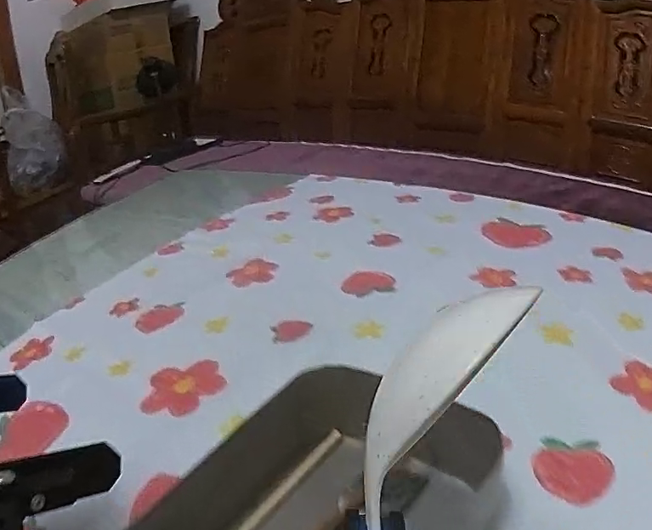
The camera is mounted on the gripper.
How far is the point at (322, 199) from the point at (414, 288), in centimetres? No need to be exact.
30 centimetres

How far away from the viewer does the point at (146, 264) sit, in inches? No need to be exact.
24 inches

